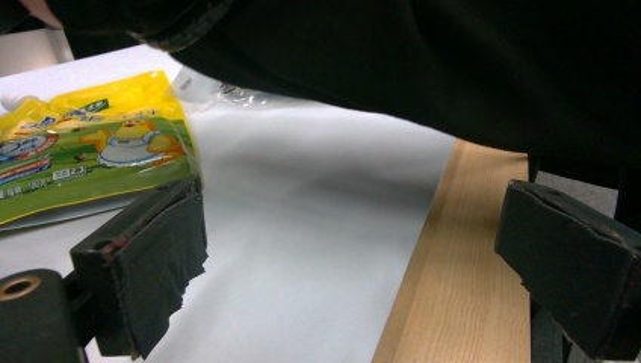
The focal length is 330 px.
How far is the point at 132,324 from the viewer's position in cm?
6.3

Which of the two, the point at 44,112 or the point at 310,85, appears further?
the point at 44,112

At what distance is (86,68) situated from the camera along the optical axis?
0.423 m

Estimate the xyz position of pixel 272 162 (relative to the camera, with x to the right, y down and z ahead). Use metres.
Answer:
(-0.040, -0.016, 0.273)

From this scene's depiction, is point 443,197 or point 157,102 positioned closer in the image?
point 443,197

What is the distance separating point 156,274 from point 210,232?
0.461 ft

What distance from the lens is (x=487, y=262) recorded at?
0.227 m

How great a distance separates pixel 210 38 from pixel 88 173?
0.430ft

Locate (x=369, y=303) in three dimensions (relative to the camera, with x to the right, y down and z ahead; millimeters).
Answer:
(26, 64, 174)

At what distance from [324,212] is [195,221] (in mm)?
146

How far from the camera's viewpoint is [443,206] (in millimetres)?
275

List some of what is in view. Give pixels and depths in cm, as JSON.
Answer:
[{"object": "yellow-green packet", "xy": [83, 152], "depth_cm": 23.0}]

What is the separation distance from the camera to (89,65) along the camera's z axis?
430 mm

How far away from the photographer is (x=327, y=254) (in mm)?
198

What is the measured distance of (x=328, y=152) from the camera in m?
0.292

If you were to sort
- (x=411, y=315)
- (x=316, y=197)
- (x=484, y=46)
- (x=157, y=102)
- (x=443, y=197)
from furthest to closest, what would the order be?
(x=157, y=102), (x=443, y=197), (x=316, y=197), (x=411, y=315), (x=484, y=46)

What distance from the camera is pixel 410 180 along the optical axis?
0.877 feet

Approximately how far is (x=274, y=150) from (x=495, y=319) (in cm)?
20.4
